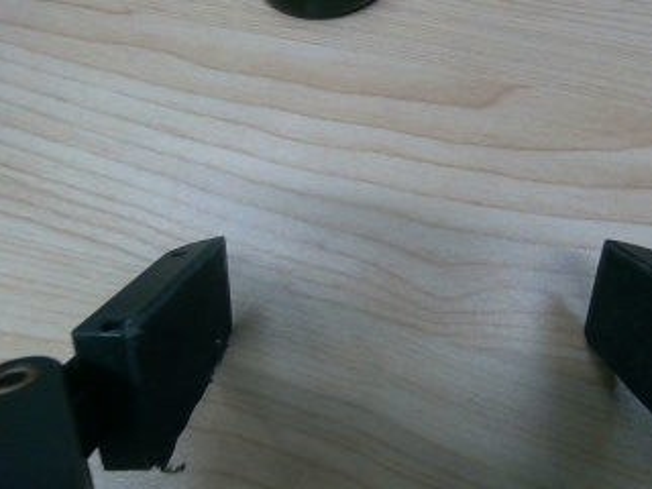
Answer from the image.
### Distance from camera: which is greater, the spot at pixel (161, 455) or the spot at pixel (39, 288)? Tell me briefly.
the spot at pixel (39, 288)

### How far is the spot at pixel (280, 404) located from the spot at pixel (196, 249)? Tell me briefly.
Around 3.9 cm.

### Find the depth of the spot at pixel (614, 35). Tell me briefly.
About 14.1 cm.

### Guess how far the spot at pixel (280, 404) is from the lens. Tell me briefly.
9.8 cm from the camera.

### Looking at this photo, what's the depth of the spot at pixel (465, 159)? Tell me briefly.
12.3 cm or so.

